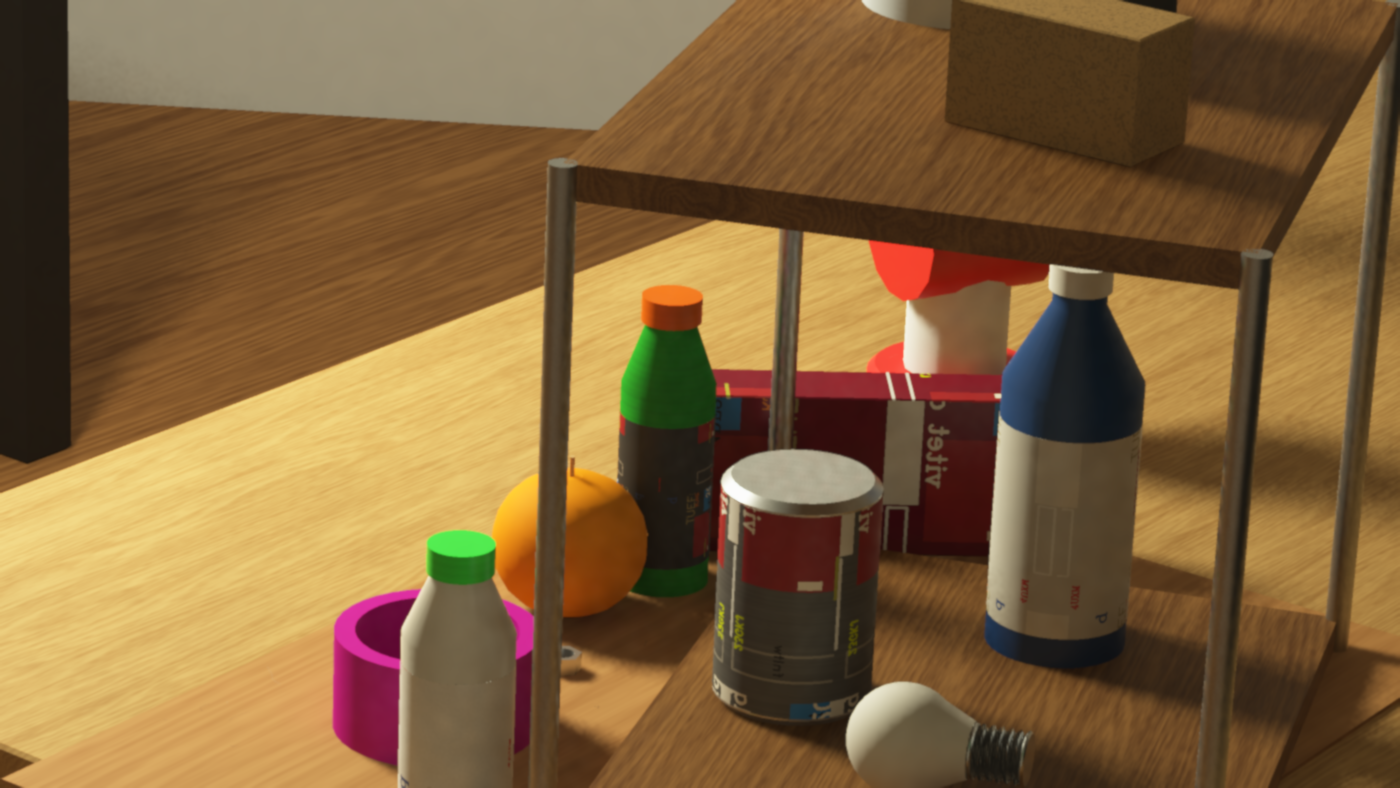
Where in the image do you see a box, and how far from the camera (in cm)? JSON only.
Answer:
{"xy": [1072, 75], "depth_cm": 191.9}

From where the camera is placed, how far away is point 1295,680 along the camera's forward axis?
7.230 ft

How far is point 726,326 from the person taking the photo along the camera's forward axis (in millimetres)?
2681

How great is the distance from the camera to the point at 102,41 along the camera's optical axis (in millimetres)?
5617

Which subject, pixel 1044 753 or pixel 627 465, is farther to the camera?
pixel 627 465

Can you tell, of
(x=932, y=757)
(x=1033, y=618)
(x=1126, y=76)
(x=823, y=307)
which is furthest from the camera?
(x=823, y=307)

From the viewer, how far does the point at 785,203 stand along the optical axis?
1869 mm

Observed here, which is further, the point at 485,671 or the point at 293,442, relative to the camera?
the point at 293,442

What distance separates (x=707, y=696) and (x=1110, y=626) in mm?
200

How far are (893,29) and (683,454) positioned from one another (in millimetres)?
287

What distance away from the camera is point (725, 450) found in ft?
7.683

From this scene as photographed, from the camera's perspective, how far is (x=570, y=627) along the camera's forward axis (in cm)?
226.6

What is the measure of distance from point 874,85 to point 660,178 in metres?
0.164

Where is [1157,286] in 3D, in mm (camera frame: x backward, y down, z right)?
(-2777, -64, 273)

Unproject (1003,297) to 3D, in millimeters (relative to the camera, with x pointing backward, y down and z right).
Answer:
(-2505, -52, 163)

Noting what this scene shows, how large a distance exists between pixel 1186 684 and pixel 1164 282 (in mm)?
627

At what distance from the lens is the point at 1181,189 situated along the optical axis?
1.891 metres

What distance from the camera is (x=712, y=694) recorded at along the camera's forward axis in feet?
7.091
